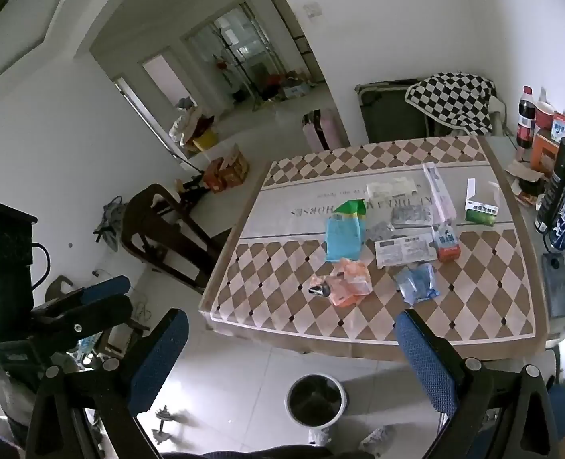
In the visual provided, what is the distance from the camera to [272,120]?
345.5cm

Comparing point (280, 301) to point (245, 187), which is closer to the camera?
point (280, 301)

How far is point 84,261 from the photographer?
1716mm

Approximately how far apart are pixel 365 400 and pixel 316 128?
5.635 ft

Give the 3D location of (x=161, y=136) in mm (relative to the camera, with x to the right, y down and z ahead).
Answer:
(-2019, -1563, 3567)

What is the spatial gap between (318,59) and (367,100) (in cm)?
38.1

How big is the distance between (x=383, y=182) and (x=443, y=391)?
0.707 m

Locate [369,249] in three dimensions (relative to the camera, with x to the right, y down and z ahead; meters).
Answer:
(0.214, 0.047, 0.580)

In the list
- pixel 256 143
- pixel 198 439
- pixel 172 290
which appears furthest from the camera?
pixel 256 143

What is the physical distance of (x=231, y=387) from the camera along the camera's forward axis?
4.033 ft

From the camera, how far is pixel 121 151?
2096mm

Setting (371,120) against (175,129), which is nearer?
(371,120)

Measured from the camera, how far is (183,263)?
221.0cm

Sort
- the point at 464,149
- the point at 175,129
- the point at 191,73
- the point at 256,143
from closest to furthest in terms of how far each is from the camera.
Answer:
the point at 464,149
the point at 256,143
the point at 175,129
the point at 191,73

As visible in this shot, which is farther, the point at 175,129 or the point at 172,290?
the point at 175,129

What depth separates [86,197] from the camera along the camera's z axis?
176.5cm

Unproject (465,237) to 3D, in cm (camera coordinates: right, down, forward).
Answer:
(42.8, 1.5, 46.7)

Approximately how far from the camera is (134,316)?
2064 millimetres

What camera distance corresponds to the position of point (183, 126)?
3495mm

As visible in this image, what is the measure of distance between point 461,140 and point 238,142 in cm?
322.2

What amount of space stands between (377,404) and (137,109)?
4.513 meters

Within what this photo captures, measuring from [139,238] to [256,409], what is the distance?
6.340 feet

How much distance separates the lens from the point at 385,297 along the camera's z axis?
48.6 cm
